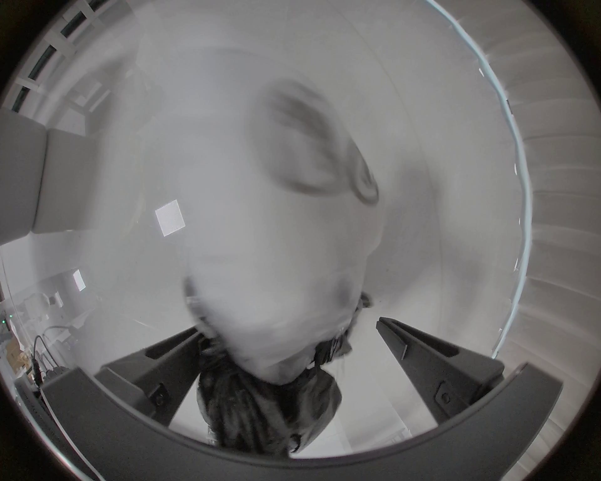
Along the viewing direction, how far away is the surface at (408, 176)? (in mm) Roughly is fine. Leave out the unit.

138

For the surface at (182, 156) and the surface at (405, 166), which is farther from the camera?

surface at (405, 166)

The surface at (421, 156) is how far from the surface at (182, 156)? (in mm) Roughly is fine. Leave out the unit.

225

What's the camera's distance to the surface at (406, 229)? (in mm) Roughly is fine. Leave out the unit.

145

